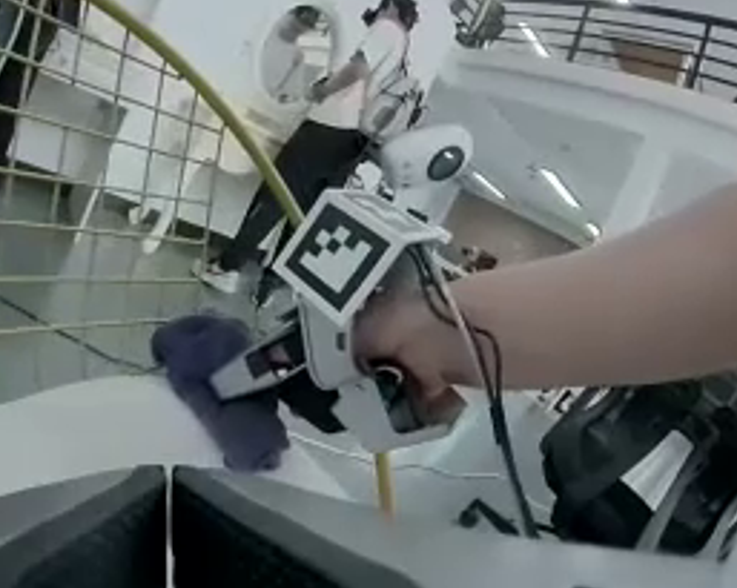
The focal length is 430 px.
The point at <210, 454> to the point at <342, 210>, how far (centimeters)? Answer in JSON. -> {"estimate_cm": 21.0}
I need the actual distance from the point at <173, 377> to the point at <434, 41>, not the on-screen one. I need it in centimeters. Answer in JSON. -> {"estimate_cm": 296.3}
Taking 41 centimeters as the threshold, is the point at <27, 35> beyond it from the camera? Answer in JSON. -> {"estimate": true}
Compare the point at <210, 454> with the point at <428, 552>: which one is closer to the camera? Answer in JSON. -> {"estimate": "point at <428, 552>"}
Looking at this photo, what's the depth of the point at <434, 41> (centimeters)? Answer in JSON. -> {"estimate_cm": 271.2}
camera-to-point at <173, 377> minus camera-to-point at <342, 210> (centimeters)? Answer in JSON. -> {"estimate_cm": 7.6}
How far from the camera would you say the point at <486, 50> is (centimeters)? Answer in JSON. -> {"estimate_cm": 451.8}
